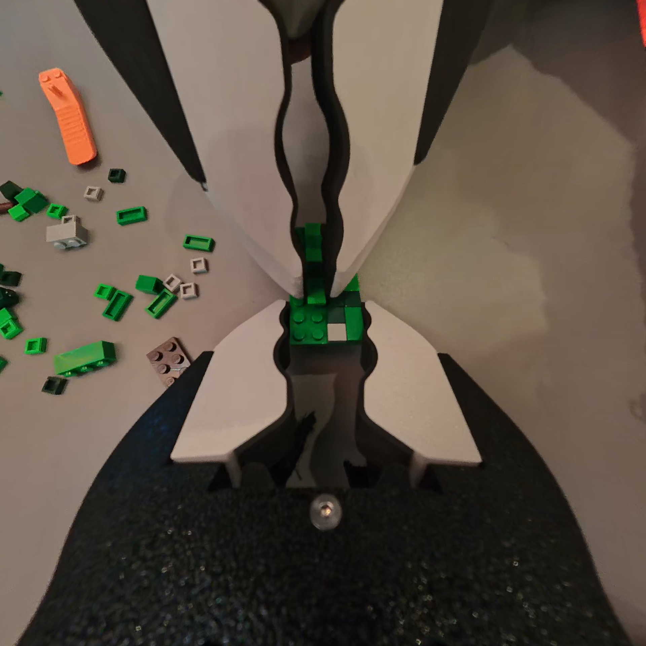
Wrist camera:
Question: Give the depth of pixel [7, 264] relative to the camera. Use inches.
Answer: 6.1 inches

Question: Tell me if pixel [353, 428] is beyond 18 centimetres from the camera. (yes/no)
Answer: no

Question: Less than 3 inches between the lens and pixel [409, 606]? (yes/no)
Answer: yes

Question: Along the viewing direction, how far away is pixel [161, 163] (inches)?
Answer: 6.8 inches

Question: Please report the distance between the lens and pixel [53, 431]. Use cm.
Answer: 13.4 centimetres

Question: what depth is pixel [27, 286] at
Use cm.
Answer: 15.3 centimetres

